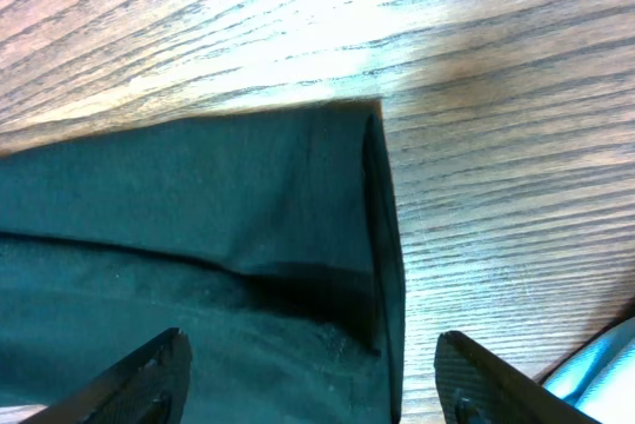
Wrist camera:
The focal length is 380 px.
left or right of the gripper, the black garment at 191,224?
Left
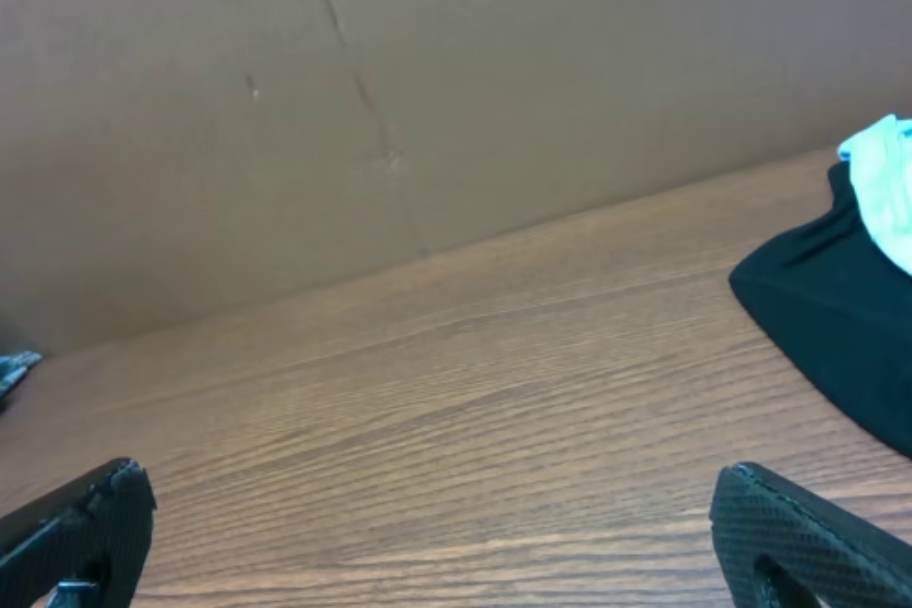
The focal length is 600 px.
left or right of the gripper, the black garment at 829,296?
Right
